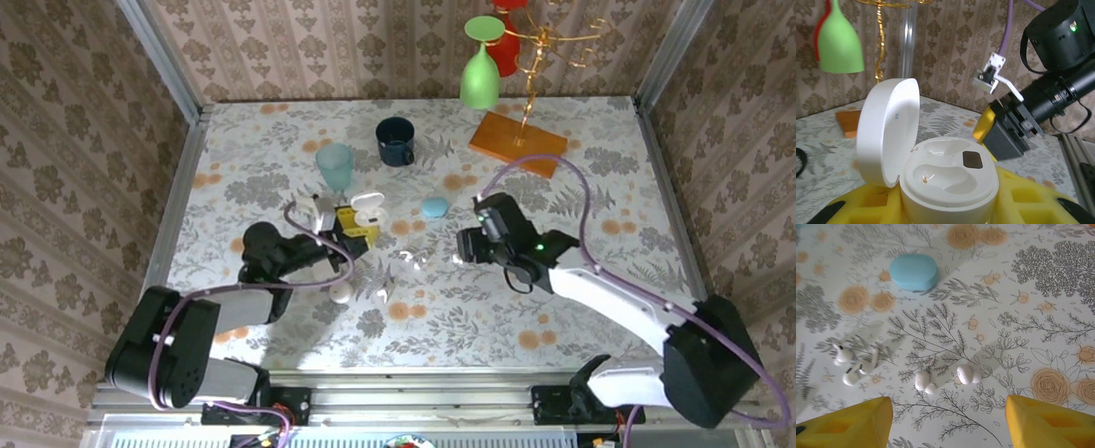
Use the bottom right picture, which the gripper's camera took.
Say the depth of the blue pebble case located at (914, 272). Estimated at 21.5 cm.
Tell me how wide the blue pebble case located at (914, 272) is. I'd estimate 5.9 cm.
